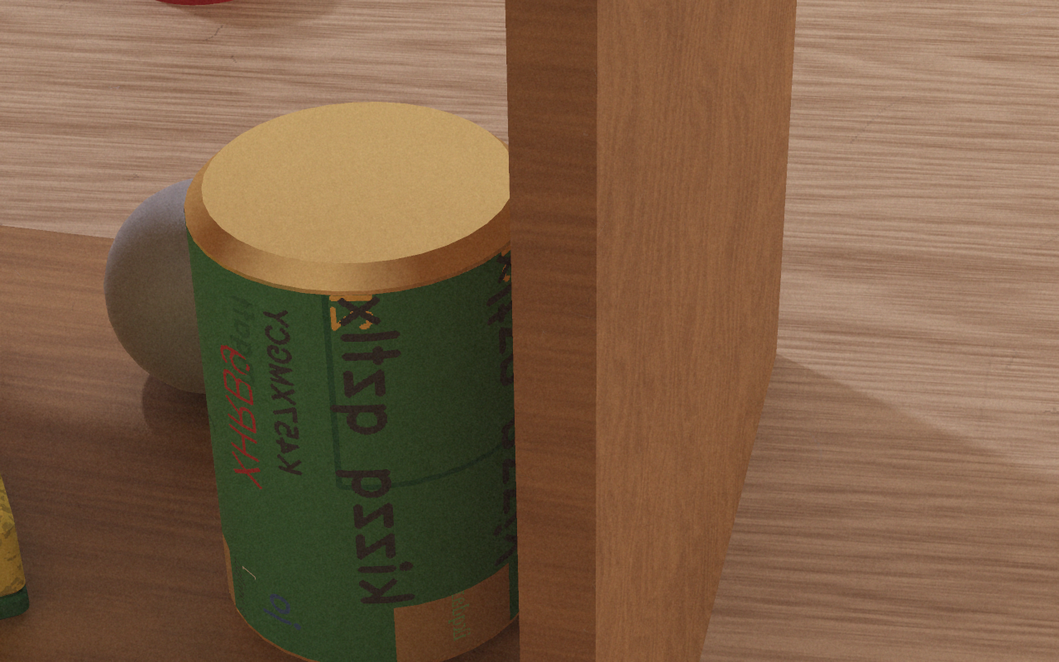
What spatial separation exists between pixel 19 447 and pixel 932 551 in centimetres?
23.3

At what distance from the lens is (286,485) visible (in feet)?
1.582

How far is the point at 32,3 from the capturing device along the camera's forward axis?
2.697ft

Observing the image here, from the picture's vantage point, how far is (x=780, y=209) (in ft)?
1.959

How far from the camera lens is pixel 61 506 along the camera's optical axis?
564mm

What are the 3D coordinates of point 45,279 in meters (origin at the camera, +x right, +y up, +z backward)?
(-0.138, 0.015, -0.649)

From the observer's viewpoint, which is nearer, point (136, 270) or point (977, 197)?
point (136, 270)

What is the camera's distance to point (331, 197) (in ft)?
1.546

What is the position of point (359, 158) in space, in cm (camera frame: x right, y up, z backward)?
(-3.6, 3.7, -48.4)

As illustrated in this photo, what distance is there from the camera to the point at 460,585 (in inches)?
19.70

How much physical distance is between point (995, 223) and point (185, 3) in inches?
12.10

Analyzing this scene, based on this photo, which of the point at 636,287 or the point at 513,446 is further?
the point at 513,446

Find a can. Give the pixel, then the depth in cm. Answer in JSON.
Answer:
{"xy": [361, 379], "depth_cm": 46.2}

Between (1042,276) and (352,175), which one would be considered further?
(1042,276)

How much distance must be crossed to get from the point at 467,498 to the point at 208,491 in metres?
0.104

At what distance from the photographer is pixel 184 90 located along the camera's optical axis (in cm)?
76.6

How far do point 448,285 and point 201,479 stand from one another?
142 mm

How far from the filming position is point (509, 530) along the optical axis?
0.504m
